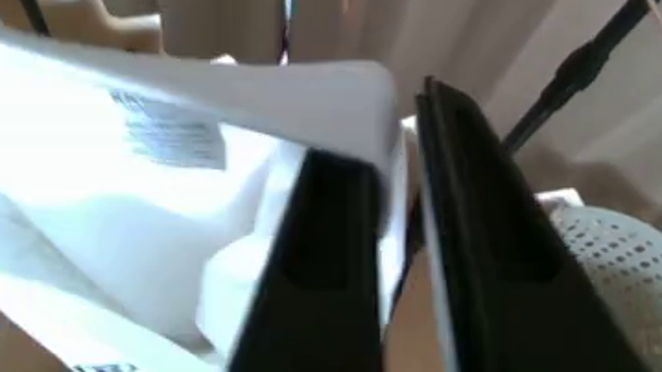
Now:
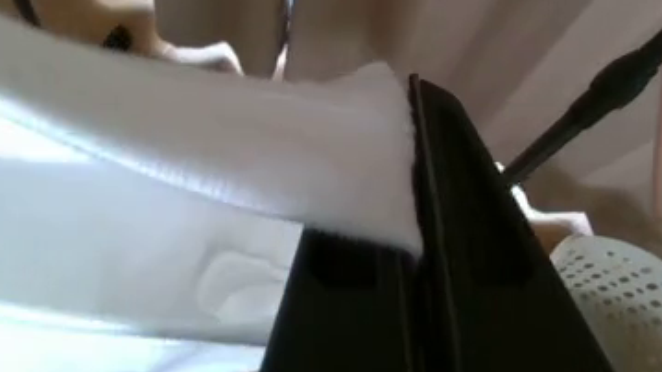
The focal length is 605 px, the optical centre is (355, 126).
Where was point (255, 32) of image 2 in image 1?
[256, 43]
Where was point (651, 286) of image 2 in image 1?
[639, 248]
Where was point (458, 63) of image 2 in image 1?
[446, 63]
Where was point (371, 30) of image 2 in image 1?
[363, 38]
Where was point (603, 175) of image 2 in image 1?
[591, 152]
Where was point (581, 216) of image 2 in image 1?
[572, 191]
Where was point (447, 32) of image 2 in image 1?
[434, 30]
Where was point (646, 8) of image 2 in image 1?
out of view
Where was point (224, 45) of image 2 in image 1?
[226, 56]
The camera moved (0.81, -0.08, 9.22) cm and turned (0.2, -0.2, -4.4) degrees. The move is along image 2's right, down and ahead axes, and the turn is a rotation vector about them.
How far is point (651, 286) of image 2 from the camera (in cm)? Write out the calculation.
Match in image 1: (639, 248)
Lens distortion: small
Without the rotation = (639, 248) rotated by (-0.2, 0.2, 4.4) degrees = (631, 272)
Parallax in x = 631 - 651 = -20 px
Pixels from centre = 631 - 355 = 276 px
Depth = (focal length * move right - pixels from centre * move ahead) / parallax = (605 * 0.81 - 276 * 9.22) / (-20) = (490.05 - 2544.72) / (-20) = -2054.67 / (-20) = 102.7 cm
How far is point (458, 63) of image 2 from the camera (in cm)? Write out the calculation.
Match in image 1: (446, 63)
Lens distortion: small
Without the rotation = (446, 63) rotated by (-0.2, 0.2, 4.4) degrees = (453, 72)
Parallax in y = 72 - 63 = 9 px, too small to triangulate
Estimated depth: about 107.5 cm
